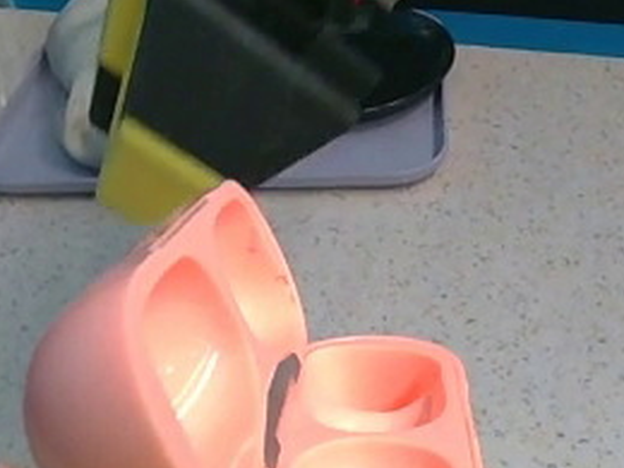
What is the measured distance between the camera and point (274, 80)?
225mm

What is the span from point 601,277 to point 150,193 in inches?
12.57

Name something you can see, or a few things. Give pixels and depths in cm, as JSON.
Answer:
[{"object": "grey tray", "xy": [404, 150], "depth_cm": 59.3}]

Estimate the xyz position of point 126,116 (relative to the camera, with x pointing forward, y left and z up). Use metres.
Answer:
(0.222, 0.043, 0.028)

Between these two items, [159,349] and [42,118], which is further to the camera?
[42,118]

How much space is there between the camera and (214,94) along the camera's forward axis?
223 millimetres

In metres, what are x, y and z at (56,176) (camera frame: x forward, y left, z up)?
(0.605, 0.162, 0.036)

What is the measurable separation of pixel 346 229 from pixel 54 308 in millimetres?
169

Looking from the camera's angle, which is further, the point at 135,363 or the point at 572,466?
the point at 572,466

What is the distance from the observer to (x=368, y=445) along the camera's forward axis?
0.254 feet

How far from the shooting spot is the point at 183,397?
70 millimetres

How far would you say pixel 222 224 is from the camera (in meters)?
0.09

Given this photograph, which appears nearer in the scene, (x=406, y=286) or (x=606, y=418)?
(x=606, y=418)

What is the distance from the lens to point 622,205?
53.4 centimetres

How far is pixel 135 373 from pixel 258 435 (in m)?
0.01

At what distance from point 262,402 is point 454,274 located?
1.416 ft

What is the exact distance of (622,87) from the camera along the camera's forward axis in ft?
2.08

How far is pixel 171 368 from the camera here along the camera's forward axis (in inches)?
2.76
